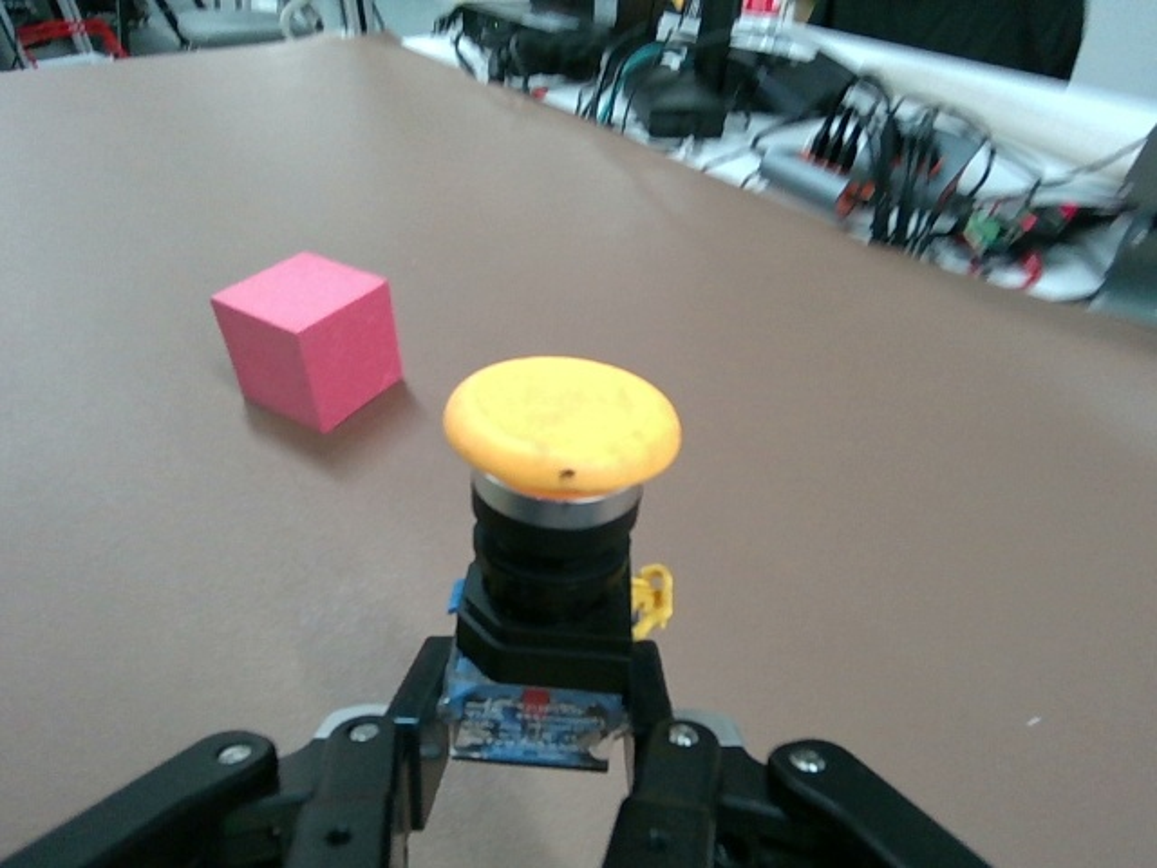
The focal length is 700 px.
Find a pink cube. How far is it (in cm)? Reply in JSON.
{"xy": [308, 326], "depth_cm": 31.0}
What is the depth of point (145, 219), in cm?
53.0
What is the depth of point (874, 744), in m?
0.234
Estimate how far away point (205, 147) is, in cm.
65.6
